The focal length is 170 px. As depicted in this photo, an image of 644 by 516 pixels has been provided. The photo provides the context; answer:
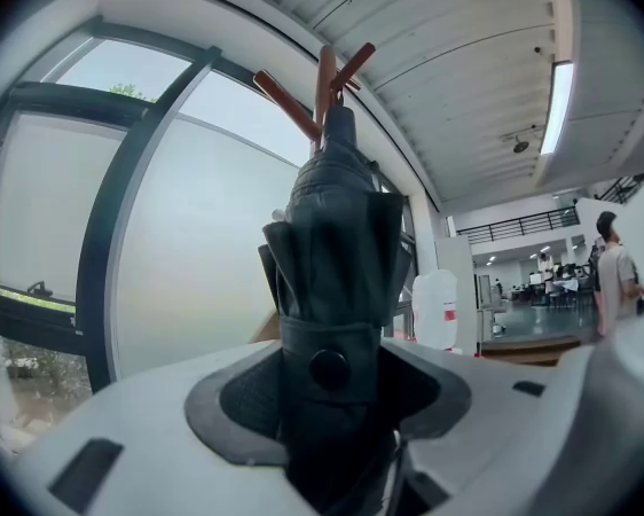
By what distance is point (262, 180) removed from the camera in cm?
82.0

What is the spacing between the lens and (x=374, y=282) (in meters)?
0.080

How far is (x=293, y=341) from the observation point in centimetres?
8.3

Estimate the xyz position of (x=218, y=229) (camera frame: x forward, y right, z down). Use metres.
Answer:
(0.655, -0.432, -0.115)

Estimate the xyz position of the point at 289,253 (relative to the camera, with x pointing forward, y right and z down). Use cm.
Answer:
(8.1, -1.5, -0.2)

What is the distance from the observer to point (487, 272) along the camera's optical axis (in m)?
4.803

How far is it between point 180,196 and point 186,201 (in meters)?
0.030

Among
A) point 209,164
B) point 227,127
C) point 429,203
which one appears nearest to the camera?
point 209,164

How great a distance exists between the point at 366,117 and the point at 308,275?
156.3 cm

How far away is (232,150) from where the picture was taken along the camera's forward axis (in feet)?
2.344

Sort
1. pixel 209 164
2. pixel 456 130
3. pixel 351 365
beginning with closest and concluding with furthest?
pixel 351 365
pixel 209 164
pixel 456 130

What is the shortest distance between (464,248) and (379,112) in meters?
1.698

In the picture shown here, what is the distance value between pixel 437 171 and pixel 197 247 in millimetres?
2765

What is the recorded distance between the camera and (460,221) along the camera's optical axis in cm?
520.9

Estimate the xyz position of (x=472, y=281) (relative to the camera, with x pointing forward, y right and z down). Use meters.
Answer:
(1.537, 1.665, 0.273)

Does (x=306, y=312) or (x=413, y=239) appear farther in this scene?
(x=413, y=239)

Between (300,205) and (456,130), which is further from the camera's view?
(456,130)

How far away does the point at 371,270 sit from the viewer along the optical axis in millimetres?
80

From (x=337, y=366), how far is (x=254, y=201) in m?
0.843

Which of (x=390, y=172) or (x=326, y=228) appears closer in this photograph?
(x=326, y=228)

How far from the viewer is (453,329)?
0.774 m

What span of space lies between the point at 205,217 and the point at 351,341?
759 millimetres

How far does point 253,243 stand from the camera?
0.758 m
